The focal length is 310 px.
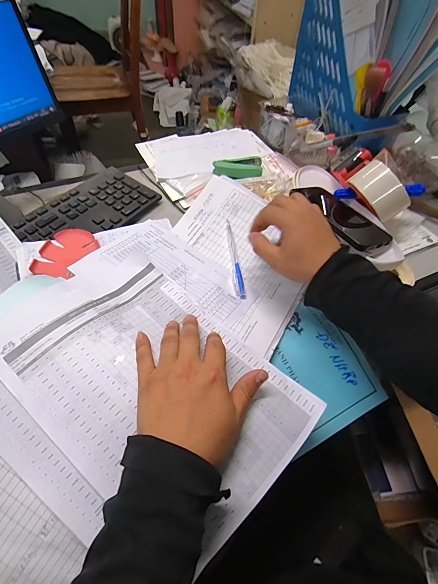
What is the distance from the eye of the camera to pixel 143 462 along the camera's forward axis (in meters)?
0.235

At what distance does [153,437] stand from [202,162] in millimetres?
507

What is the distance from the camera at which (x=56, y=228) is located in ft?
1.562

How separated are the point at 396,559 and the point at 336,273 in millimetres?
403

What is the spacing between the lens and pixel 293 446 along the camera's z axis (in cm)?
30.0

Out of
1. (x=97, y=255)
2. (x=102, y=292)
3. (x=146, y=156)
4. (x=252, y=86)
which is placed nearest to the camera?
(x=102, y=292)

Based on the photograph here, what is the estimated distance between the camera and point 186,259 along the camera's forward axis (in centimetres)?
43.7

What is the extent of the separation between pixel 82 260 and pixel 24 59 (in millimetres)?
301

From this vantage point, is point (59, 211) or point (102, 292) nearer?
point (102, 292)

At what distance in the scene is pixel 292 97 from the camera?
2.265ft

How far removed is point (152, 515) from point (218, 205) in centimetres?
40.0

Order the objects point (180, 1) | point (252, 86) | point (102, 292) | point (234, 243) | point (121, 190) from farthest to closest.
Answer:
point (180, 1) > point (252, 86) > point (121, 190) > point (234, 243) > point (102, 292)

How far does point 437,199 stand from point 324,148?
0.242 metres

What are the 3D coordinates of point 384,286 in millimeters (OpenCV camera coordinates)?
(173, -5, 321)

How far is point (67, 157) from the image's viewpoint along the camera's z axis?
1350mm

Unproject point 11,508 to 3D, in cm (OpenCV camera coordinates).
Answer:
(-18.5, 19.3, 27.4)

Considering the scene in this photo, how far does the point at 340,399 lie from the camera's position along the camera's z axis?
373mm

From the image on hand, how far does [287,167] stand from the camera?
1.905 ft

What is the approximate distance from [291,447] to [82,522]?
0.654 ft

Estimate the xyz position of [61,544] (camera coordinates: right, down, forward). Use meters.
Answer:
(-0.141, 0.225, 0.275)

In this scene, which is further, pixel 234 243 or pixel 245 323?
pixel 234 243

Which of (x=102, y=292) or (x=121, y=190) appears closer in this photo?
(x=102, y=292)

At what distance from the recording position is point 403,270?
0.441 m
